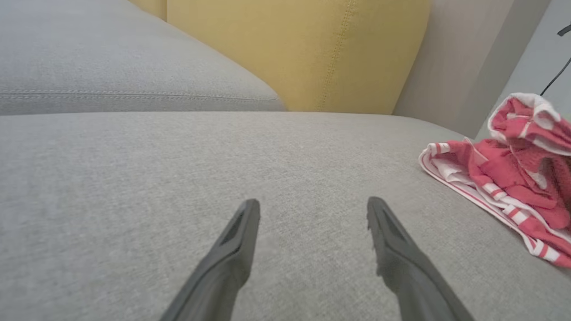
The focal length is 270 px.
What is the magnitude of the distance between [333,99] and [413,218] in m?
0.47

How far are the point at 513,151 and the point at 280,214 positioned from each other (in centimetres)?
22.9

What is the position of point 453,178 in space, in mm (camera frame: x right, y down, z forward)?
(158, 16, 241)

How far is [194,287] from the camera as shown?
6.8 centimetres

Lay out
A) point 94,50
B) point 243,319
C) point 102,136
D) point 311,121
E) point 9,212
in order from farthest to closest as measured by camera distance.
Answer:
point 94,50
point 311,121
point 102,136
point 9,212
point 243,319

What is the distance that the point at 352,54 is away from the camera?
0.57 m

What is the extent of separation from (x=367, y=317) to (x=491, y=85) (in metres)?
0.83

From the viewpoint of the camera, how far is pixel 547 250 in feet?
0.58

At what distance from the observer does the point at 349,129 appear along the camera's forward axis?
33.6 cm

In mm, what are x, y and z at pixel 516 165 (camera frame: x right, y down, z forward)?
(214, 4, 230)

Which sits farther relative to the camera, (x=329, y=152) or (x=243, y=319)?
(x=329, y=152)

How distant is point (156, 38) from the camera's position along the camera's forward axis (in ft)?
2.09

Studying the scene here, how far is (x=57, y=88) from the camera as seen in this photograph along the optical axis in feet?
1.23

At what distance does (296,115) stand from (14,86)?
346mm

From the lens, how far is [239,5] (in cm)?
81.7

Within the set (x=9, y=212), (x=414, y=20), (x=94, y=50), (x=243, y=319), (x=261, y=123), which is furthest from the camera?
(x=414, y=20)

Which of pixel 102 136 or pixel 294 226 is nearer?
pixel 294 226

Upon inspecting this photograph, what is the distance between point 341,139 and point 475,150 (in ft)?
0.42

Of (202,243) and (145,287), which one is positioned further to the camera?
(202,243)

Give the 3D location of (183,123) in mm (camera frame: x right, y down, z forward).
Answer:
(-89, -32, 251)

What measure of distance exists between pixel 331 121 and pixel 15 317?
32.6cm

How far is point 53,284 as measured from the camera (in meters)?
0.10

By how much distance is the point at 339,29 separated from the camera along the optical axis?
549 millimetres
